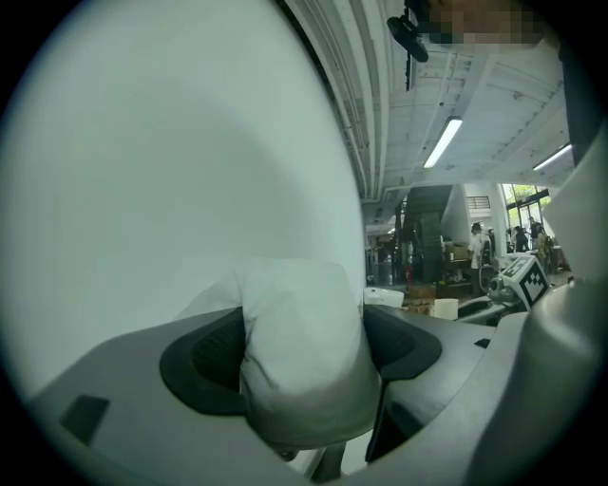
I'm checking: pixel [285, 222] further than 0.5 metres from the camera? Nope
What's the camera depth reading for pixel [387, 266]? About 4.33 metres
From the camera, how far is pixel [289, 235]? About 0.26 metres
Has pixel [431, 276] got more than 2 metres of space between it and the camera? Yep
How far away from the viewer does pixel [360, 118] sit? About 1.40 metres
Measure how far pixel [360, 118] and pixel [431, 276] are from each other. About 4.22 metres
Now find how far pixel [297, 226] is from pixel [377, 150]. About 2.68 metres
